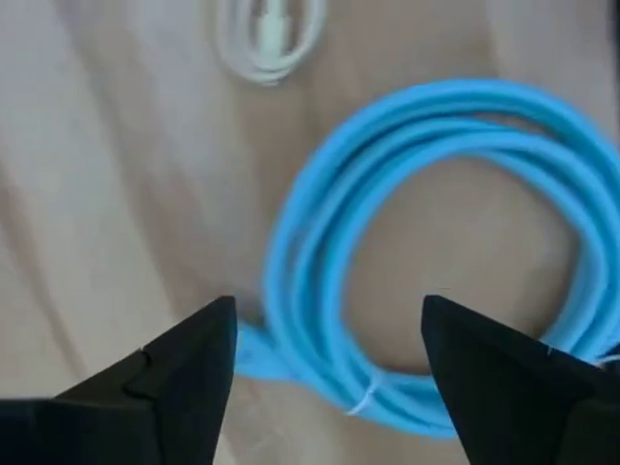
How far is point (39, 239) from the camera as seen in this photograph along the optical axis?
0.140 meters

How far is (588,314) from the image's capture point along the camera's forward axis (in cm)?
15.8

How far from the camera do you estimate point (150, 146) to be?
138 millimetres

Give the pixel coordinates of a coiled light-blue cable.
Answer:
[318, 246]

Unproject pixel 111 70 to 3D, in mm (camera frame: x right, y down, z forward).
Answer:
(-64, -52, 131)

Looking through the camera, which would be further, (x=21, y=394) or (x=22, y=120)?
(x=21, y=394)

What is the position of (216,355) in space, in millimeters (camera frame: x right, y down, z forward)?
(-19, 25, 85)

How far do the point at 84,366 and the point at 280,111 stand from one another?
0.119 metres

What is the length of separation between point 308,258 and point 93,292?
7.9 cm

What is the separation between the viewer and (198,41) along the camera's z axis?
0.133m

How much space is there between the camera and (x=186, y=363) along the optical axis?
0.069m

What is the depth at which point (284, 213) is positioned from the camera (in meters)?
0.136

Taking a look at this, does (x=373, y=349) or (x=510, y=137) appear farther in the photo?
(x=373, y=349)

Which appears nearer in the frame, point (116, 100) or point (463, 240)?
point (116, 100)

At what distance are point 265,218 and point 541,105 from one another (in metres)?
0.097

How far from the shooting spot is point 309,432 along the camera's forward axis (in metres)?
0.172

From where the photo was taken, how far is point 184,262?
0.149m

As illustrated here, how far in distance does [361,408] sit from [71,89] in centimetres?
15.0
